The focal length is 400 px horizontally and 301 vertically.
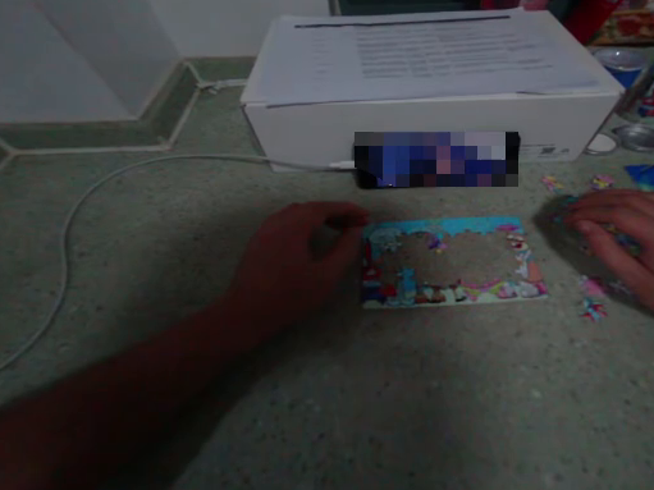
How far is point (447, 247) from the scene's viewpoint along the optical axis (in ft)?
1.19

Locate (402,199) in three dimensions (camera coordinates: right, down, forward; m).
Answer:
(0.077, -0.061, 0.401)

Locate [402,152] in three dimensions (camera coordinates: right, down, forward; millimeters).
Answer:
(74, -118, 372)

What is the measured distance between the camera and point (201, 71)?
54.3cm

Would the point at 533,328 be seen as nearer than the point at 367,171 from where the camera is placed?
Yes

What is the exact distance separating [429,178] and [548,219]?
0.13 meters

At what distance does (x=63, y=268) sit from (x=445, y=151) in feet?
1.23

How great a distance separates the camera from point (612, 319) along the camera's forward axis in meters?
0.31

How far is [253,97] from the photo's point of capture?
0.33 metres

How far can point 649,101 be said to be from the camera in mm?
379

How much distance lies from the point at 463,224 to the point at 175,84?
1.410 feet

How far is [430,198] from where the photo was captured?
0.40 m

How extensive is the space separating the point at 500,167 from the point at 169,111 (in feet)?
1.35

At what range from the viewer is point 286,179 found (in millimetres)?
441

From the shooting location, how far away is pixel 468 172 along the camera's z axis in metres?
0.36

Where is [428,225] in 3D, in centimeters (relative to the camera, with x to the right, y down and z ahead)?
(9.8, -2.4, 37.9)

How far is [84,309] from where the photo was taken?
389 mm

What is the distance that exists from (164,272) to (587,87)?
1.433ft

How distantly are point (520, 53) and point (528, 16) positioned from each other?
11.6 cm
